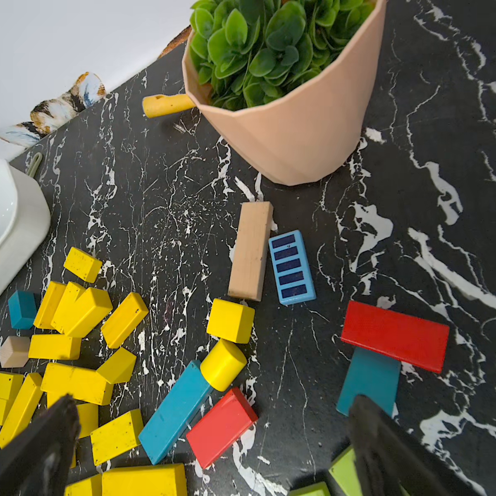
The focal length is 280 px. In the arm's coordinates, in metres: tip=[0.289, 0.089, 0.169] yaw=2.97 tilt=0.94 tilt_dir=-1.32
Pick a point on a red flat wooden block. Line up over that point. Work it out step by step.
Red flat wooden block: pixel (396, 335)
Where the gripper would land: (311, 384)
Error right in the image: about 0.064 m
Error up in the image: about 0.031 m
Image right, in the arm's axes = (cos(yaw), sin(yaw)) = (cos(2.97), sin(2.97)) = (-0.985, 0.171)
Image up, in the arm's axes = (-sin(yaw), cos(yaw)) = (-0.171, -0.985)
Move = error right * image right + error up * image up = 0.064 * (-0.985, 0.171) + 0.031 * (-0.171, -0.985) = (-0.068, -0.020) m
New position = tip + move = (0.289, 0.089) + (-0.068, -0.020) = (0.221, 0.069) m
Distance to move = sqrt((-0.068)^2 + (-0.020)^2) = 0.071 m
Lined up to begin with (within 0.02 m)? 0.071 >= 0.02, so no
